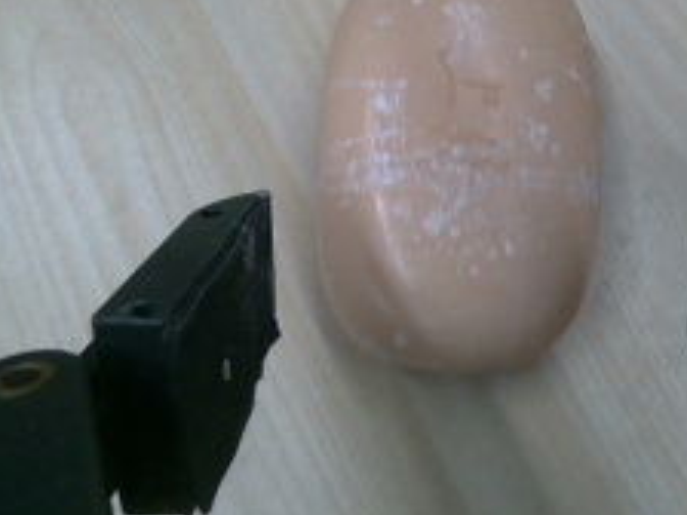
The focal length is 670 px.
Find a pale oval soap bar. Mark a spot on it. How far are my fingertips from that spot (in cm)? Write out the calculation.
Where the fingertips would meet: at (471, 225), depth ≈ 11.2 cm
Pale oval soap bar: at (458, 179), depth ≈ 12.7 cm
Forward = object depth - fingertip depth = 12.7 - 11.2 = 1.5 cm
Right of the fingertips ≈ -0.1 cm
Down from the fingertips ≈ -0.8 cm
Distance = √(forward² + right² + down²) = √(1.5² + (-0.1)² + (-0.8)²) = 1.7 cm
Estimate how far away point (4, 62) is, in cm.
16.1
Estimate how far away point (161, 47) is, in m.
0.162
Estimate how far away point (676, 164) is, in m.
0.158
